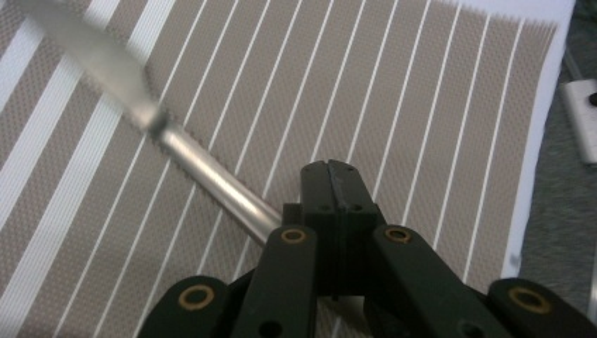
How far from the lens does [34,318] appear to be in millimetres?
103

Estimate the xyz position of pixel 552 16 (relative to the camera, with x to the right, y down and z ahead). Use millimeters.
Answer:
(108, -65, 129)

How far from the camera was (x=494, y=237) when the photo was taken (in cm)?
11.1

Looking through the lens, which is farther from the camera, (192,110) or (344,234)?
(192,110)

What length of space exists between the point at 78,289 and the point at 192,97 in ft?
0.259

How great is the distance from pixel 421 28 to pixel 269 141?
0.079m

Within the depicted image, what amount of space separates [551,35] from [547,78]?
0.020 metres

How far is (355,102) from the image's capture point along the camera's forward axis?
0.120 metres

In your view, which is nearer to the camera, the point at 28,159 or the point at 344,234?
the point at 344,234

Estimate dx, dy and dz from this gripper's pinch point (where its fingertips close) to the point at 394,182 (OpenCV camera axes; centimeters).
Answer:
(2.7, -0.1, 0.1)

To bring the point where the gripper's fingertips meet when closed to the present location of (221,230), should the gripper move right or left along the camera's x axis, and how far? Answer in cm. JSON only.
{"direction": "left", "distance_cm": 3.6}

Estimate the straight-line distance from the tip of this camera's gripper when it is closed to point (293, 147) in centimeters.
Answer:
1.8

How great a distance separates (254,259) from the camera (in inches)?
4.24

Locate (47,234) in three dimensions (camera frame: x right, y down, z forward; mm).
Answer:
(-90, 24, 109)

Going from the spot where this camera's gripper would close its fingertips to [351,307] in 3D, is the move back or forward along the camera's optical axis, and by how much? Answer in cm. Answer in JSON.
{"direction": "back", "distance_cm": 2.5}

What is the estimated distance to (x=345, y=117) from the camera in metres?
0.118

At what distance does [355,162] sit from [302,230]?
0.168 feet

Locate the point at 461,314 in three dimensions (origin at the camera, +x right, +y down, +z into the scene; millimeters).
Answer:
(25, 23, 47)

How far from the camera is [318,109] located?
119mm

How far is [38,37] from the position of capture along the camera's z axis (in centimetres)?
12.4

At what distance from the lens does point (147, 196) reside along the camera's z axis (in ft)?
0.366

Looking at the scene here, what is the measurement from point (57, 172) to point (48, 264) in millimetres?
33

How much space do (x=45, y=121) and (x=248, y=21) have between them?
0.290 ft

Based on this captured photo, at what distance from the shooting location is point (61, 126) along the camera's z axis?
11.7 centimetres
